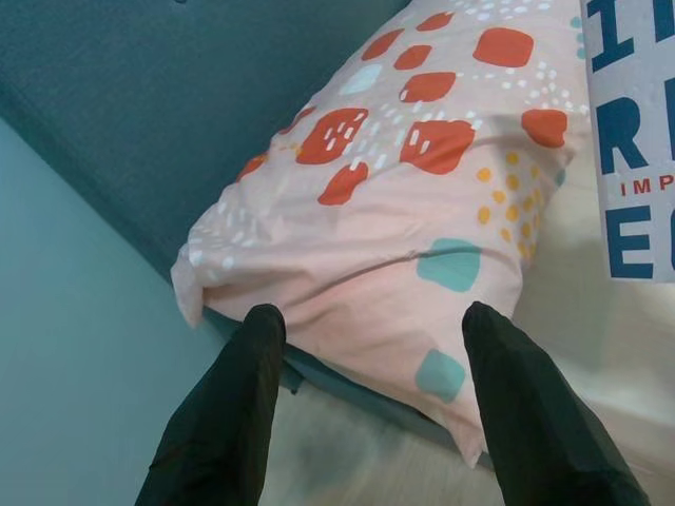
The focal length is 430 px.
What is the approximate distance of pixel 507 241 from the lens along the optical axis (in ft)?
1.165

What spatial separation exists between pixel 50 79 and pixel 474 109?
0.415 meters

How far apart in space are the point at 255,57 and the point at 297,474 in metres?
0.764

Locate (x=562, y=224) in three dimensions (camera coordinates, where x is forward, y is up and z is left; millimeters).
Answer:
(448, 27, -235)

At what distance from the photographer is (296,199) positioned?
42.3 centimetres

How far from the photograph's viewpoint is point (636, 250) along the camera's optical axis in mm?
243

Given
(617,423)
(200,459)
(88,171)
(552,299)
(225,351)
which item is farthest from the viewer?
(88,171)

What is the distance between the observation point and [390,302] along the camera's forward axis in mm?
344

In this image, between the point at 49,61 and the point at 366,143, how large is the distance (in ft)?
1.052

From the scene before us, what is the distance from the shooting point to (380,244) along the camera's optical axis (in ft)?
1.170

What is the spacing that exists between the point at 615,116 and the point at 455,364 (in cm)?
19.0

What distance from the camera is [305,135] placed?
0.487 metres

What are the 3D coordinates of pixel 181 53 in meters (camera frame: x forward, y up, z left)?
(0.532, 0.243, 0.192)

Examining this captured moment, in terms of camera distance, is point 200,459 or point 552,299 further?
point 552,299

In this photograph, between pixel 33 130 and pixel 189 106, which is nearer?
pixel 33 130

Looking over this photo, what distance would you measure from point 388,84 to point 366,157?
0.115 metres

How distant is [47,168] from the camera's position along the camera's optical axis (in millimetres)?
513

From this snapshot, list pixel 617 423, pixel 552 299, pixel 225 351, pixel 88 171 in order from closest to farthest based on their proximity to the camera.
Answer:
pixel 225 351 → pixel 617 423 → pixel 552 299 → pixel 88 171

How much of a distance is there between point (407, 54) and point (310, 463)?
758 millimetres

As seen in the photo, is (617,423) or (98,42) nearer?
(617,423)

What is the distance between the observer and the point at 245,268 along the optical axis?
1.312ft

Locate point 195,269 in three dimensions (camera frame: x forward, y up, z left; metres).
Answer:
(0.439, -0.019, 0.144)

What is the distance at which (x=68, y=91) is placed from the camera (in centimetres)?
44.2
